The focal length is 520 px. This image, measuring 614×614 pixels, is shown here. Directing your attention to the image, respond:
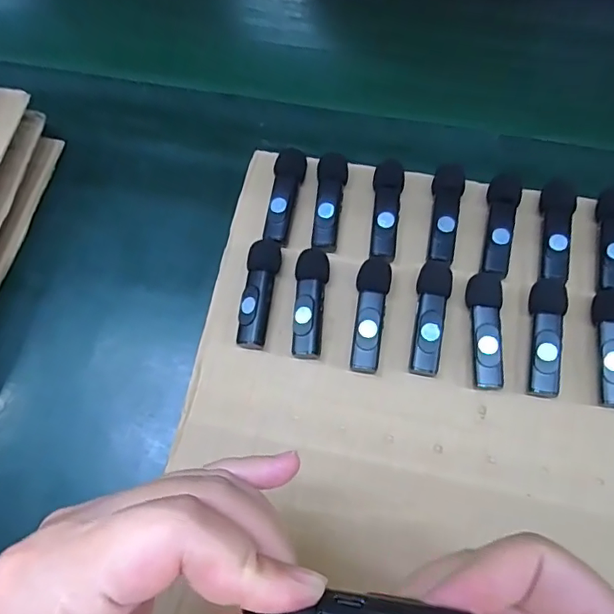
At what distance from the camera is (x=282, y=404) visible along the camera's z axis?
29.3cm

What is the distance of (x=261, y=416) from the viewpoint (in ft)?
0.954

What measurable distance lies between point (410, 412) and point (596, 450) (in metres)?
0.099

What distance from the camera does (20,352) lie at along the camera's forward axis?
33.9 cm

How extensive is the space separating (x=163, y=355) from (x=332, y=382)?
0.397ft

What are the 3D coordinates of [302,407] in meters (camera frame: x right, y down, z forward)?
(-0.002, 0.056, 0.292)

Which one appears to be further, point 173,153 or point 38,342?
point 173,153

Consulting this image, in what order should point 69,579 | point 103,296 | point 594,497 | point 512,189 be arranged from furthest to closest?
point 103,296
point 512,189
point 594,497
point 69,579

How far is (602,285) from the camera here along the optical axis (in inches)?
11.69

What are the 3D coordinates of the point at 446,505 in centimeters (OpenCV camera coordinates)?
(7.2, 10.2, 26.8)

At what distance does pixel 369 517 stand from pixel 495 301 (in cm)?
13.6

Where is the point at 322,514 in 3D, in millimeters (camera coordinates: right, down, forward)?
(8, 109, 272)

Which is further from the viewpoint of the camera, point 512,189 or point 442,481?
point 512,189

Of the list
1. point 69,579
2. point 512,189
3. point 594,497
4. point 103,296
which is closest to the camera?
point 69,579

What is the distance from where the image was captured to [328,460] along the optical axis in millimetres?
281

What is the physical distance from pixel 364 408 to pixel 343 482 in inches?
1.61

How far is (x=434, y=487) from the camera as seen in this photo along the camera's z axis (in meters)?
0.272

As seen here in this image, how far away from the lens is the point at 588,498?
266 millimetres

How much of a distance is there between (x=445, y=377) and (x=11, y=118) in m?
0.318

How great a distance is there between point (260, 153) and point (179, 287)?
105 millimetres

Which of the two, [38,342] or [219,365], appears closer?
[219,365]

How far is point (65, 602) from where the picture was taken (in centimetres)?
12.0

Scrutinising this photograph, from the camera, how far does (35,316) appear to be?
1.128ft
